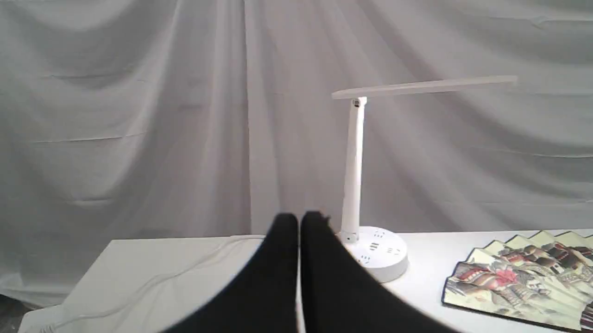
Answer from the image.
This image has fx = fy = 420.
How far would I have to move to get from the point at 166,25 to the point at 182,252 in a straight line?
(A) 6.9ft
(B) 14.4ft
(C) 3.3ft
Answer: (C) 3.3ft
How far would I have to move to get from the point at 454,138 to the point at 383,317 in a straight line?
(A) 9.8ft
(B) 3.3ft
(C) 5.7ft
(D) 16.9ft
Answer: (C) 5.7ft
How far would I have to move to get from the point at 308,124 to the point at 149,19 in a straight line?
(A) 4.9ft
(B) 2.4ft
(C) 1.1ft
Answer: (B) 2.4ft
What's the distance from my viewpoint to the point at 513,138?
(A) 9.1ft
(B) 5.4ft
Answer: (B) 5.4ft
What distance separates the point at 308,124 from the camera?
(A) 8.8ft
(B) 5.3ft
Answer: (B) 5.3ft
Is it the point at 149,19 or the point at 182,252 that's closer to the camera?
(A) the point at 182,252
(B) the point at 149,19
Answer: (A) the point at 182,252
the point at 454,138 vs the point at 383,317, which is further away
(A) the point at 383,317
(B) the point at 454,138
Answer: (B) the point at 454,138
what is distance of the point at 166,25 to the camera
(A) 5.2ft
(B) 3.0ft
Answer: (A) 5.2ft
